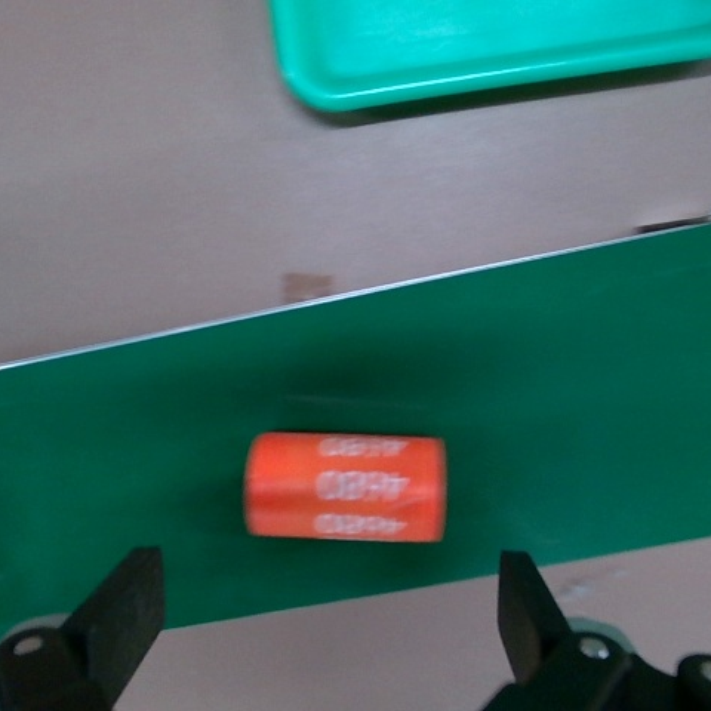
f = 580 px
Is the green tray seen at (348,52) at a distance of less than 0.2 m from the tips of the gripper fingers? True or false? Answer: False.
